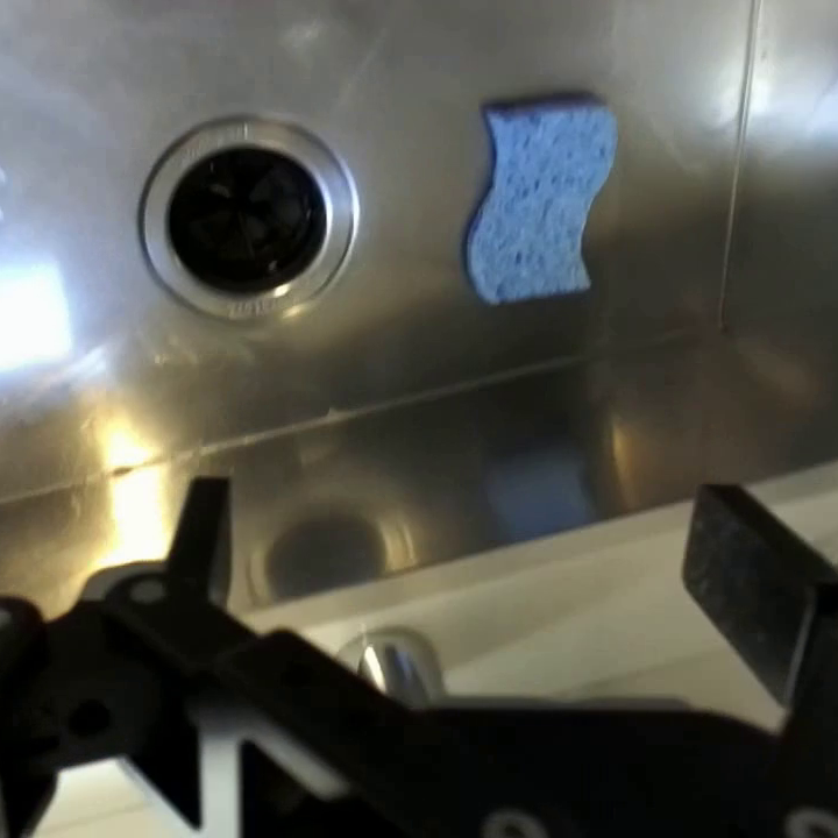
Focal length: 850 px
Query: Consider the drain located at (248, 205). Is the blue sponge to its right or its left in the image?
Result: right
Query: Is the drain less broad than 20 cm?
Result: Yes.
